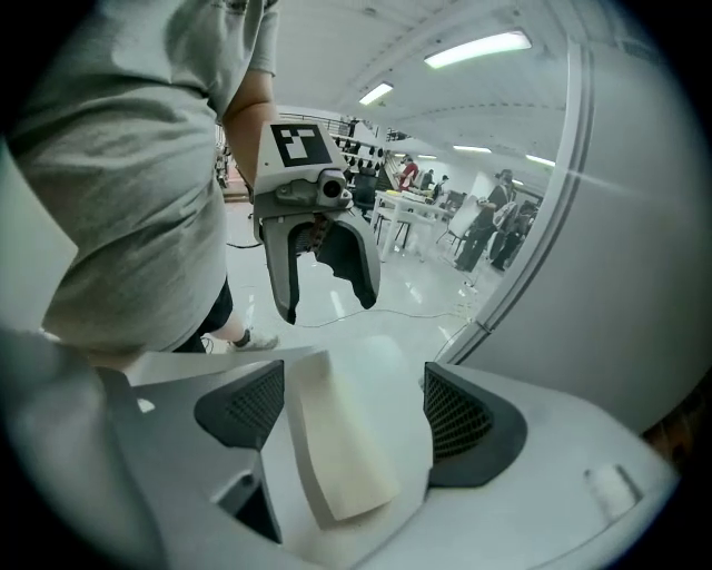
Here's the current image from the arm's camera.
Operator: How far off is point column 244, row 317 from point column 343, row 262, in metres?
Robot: A string stretched from point column 343, row 262 to point column 244, row 317 would measure 1.188 m.
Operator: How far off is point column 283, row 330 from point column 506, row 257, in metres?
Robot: A string stretched from point column 506, row 257 to point column 283, row 330 would measure 4.232 m.
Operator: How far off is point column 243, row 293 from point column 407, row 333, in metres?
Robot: A string stretched from point column 407, row 333 to point column 243, row 293 would measure 1.383 m.
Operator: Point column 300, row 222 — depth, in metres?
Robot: The range from the camera to point column 300, row 222 is 0.150 m.
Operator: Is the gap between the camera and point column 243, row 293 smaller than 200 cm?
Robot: yes
